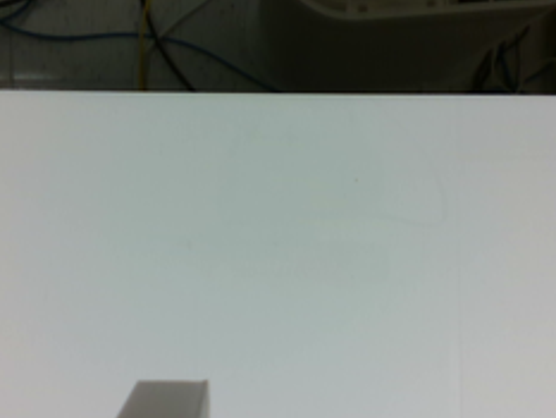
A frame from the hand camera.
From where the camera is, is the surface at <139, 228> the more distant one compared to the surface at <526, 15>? nope
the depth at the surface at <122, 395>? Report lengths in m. 0.34 meters
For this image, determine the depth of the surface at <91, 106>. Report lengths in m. 0.34 meters
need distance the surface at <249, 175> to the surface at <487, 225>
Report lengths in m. 0.11 meters
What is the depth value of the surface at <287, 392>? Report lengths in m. 0.34 meters
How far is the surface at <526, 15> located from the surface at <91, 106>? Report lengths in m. 0.70 meters
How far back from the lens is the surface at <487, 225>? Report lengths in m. 0.35 meters
